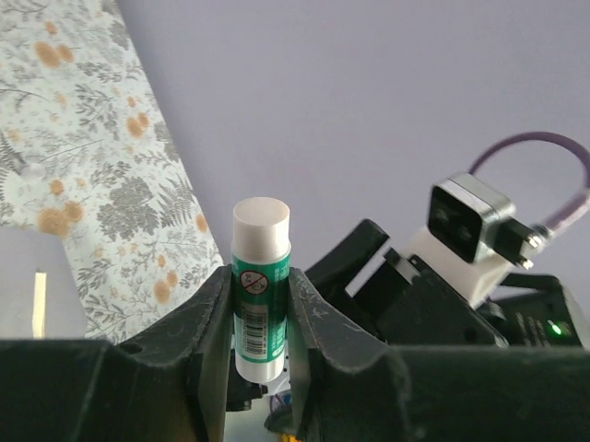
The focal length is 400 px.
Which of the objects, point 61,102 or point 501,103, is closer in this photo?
point 61,102

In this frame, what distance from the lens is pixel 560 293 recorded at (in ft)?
0.880

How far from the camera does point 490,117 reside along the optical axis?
71.7 centimetres

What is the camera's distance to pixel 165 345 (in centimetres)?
7.3

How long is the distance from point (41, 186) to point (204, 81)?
423 mm

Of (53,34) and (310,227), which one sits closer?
(53,34)

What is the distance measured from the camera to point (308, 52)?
749 millimetres

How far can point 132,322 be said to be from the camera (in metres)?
0.574

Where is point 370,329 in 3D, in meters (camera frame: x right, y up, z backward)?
(0.049, -0.071, -0.264)

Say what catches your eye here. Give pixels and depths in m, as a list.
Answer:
- green-and-white glue stick (260, 230): 0.117 m

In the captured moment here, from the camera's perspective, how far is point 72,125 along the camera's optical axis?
0.567 meters

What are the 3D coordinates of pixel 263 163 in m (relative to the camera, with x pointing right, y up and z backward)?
(-0.069, 0.121, -0.832)

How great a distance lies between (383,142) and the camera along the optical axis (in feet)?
2.524

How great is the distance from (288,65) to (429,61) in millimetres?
254

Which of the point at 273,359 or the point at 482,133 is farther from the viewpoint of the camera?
the point at 482,133

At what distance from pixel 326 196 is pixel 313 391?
759 millimetres

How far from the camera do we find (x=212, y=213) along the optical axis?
0.876 metres

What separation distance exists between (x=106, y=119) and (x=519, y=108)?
700mm
